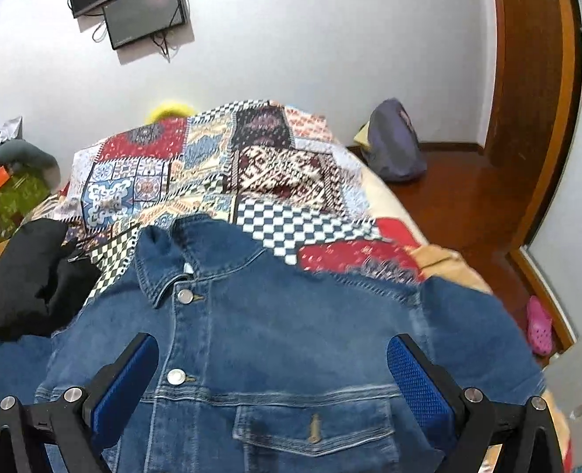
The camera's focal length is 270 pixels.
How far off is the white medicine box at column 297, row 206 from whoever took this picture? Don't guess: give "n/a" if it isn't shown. n/a
Say which is nearer to the lens: the surface at column 400, row 451 or the patchwork bed at column 213, row 168. Don't guess: give "n/a" if it isn't shown. The surface at column 400, row 451
Locate the patchwork-covered bed and estimate the distance from the camera (mm). Don't guess: give "n/a" if it isn't shown. column 261, row 176, 519 mm
Give the depth of the surface at column 293, row 293 relative to the camera. About 289 mm
